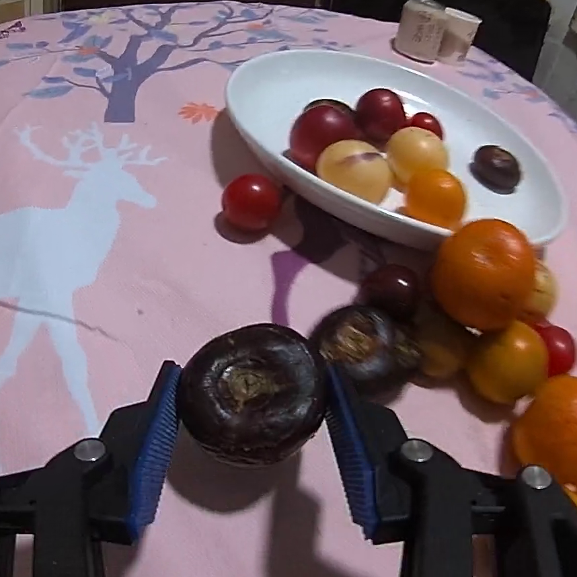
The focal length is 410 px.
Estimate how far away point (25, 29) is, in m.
0.437
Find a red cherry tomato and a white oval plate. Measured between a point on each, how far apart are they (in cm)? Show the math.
Red cherry tomato: pixel (248, 202), depth ≈ 20.0 cm
White oval plate: pixel (270, 87), depth ≈ 29.8 cm
Difference in the image plane ≈ 11.0 cm
Depth difference = 29.8 − 20.0 = 9.8 cm
Distance = √(difference in the image plane² + depth difference²) = √(11.0² + 9.8²) = 14.7 cm
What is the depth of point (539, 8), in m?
1.130
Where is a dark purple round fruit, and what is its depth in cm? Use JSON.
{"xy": [251, 391], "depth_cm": 10.4}
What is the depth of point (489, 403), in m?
0.158
